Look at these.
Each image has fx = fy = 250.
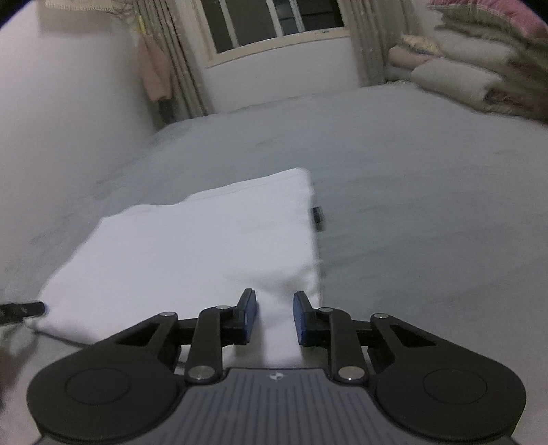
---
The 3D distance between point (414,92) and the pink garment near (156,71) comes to 81.9 inches.
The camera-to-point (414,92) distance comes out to 30.6 inches.
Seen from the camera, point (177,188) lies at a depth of 16.9 inches.
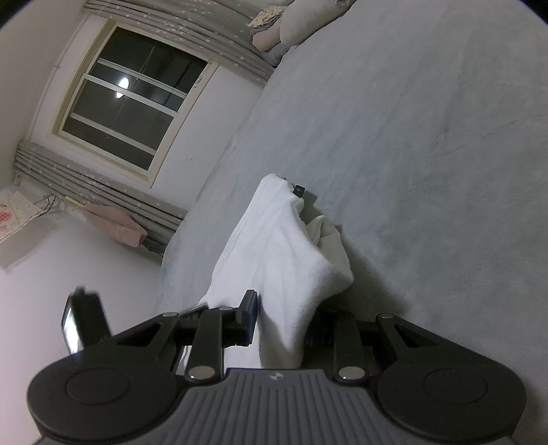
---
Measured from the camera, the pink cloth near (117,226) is 79.2 inches away.
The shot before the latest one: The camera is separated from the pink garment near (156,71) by 67.5 inches.
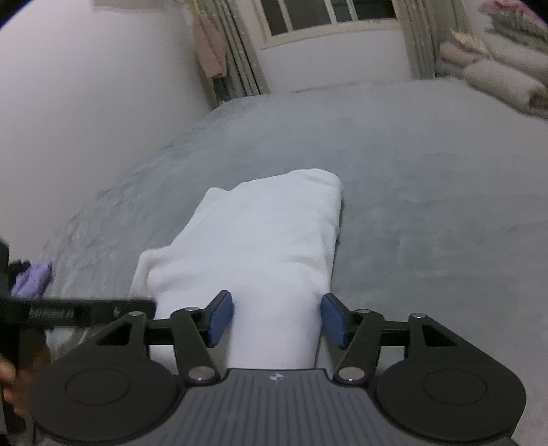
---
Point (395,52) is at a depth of 67.4 inches.
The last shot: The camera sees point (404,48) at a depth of 65.1 inches.
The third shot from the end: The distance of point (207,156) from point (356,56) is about 84.8 inches.
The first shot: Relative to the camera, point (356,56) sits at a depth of 71.5 inches.
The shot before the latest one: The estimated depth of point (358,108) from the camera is 8.2 inches.
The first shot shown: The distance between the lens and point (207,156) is 21.7 inches.
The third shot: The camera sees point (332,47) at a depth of 73.2 inches.
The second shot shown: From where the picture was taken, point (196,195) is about 97.1 inches away.
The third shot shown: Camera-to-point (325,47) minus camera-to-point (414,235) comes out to 65.5 inches.
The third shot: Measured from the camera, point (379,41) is 66.6 inches away.
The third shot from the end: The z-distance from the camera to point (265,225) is 7.9 inches.
